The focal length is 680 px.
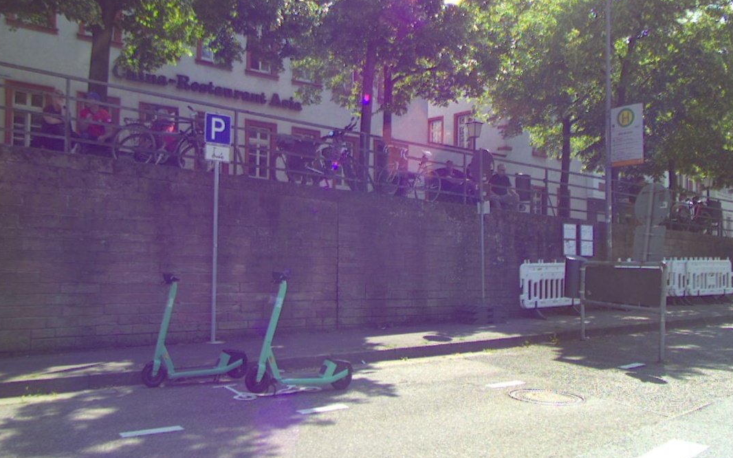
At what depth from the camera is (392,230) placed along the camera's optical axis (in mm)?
11763

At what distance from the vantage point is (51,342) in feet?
26.6

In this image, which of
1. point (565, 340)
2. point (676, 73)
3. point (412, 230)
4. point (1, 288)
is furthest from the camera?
point (676, 73)

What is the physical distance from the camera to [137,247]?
29.1 ft

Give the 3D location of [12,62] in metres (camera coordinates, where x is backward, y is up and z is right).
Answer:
(-8.31, 2.05, -4.51)

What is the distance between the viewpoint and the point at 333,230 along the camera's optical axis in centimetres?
1096

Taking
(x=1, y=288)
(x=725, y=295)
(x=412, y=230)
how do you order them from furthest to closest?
(x=725, y=295) > (x=412, y=230) > (x=1, y=288)

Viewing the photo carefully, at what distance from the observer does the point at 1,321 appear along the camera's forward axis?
7.75m

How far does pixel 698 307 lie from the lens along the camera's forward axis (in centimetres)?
1594

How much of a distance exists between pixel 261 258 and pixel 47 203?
3.17 m

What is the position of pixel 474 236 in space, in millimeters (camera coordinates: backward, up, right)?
(-13046, -145, 1988)

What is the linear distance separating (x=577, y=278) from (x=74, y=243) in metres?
7.90

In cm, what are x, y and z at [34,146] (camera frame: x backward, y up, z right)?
(-809, 99, -411)

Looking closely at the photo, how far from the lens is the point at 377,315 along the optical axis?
11455 millimetres

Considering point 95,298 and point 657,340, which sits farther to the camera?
point 657,340

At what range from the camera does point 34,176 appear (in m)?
8.07

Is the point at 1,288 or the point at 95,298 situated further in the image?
the point at 95,298

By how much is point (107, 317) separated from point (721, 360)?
8.04 meters

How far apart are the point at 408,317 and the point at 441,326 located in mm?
662

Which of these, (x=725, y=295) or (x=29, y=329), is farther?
(x=725, y=295)

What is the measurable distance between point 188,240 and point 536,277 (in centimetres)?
710

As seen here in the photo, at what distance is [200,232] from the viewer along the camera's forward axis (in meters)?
9.48

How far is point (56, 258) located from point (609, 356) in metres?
7.32
